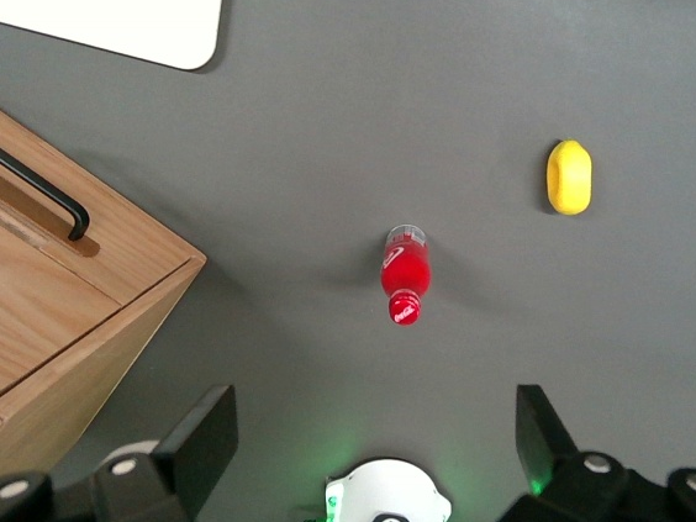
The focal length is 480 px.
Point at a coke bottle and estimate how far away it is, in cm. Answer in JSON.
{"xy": [404, 268], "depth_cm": 46.7}
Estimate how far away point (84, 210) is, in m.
0.472
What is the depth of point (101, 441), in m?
0.686
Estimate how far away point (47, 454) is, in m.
0.532
